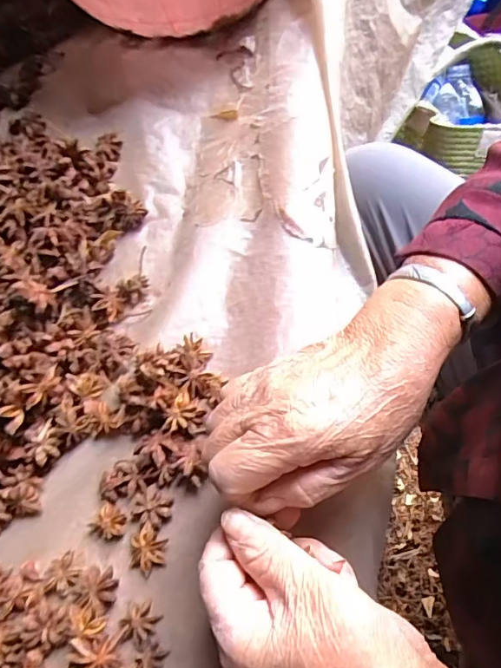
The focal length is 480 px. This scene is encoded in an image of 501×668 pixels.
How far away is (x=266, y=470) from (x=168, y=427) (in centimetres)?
13.1

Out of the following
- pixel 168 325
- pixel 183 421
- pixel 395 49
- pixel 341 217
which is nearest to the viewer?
pixel 183 421

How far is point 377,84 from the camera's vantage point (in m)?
0.567

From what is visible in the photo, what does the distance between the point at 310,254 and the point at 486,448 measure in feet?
0.625

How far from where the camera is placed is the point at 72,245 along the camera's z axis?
41.8 cm

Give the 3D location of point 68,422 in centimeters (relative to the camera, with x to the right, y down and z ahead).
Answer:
(-12.0, 6.2, 35.0)

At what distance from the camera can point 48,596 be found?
0.322 meters

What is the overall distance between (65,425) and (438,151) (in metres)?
0.636

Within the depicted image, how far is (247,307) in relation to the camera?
14.62 inches

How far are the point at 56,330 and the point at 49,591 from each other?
0.576 ft

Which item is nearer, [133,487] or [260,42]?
[133,487]

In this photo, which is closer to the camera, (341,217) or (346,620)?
(346,620)

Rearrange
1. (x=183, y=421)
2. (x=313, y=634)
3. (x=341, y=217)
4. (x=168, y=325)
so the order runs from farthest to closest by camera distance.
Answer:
(x=341, y=217), (x=168, y=325), (x=183, y=421), (x=313, y=634)

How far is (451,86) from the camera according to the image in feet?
2.513

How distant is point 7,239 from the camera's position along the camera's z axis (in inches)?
15.85

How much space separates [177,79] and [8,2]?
179mm

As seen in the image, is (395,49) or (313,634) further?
(395,49)

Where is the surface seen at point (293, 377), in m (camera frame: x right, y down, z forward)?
(0.023, 0.023, 0.242)

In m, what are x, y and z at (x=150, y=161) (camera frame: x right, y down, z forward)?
(-0.081, -0.147, 0.450)

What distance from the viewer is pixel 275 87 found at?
1.458 ft

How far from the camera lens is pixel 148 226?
430 millimetres

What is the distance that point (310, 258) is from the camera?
1.216 feet

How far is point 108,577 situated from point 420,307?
25.5 centimetres
